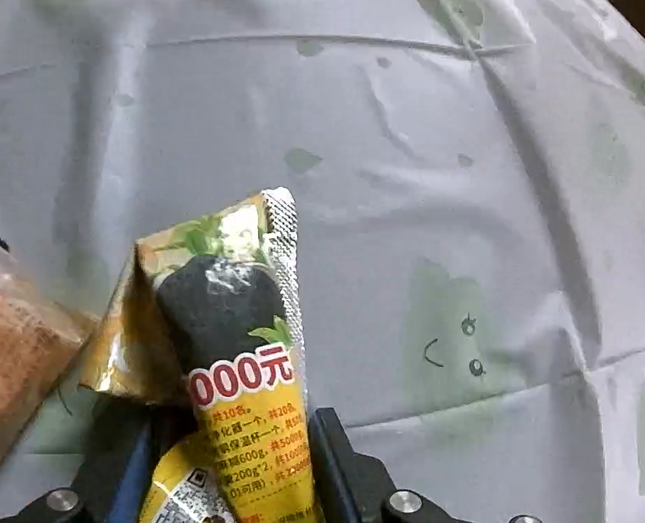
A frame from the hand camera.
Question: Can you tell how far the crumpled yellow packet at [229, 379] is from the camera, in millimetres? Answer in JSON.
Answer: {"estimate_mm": 91}

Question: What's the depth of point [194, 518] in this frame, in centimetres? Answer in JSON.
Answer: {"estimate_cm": 7.9}

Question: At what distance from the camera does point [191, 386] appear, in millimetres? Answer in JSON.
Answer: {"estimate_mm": 90}

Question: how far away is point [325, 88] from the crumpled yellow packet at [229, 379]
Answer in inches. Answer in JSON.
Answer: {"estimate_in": 5.1}

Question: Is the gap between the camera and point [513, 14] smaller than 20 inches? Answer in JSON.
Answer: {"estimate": true}

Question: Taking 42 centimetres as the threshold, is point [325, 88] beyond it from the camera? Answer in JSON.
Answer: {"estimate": false}

